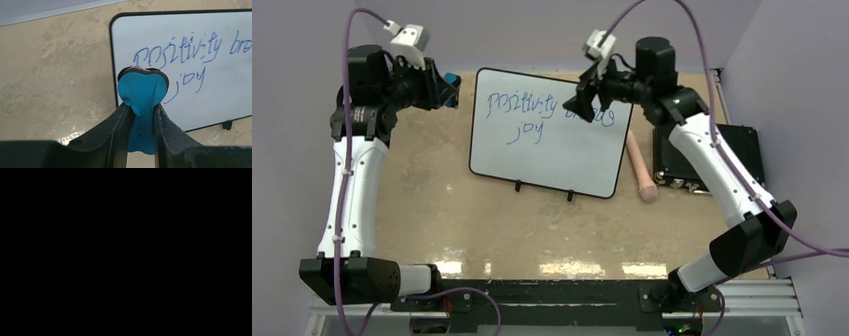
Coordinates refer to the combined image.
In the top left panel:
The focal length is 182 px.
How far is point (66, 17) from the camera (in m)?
0.523
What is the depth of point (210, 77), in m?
0.408
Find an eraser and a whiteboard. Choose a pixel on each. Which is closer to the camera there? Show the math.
Eraser: at (142, 94), depth ≈ 12.9 cm
Whiteboard: at (228, 84), depth ≈ 43.6 cm
Depths: 12.9 < 43.6
Closer to the camera: eraser
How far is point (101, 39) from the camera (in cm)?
52.5
